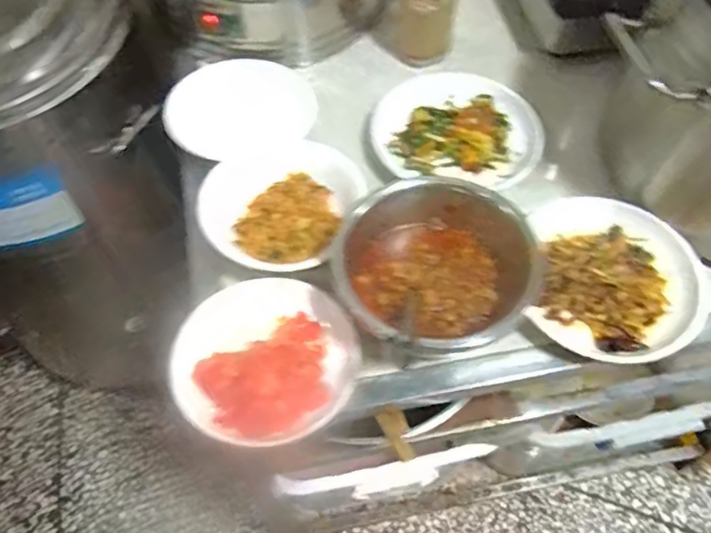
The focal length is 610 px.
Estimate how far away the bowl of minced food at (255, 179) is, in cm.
66.1
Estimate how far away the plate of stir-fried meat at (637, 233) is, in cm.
63.7
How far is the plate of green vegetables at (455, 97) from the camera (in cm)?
73.8
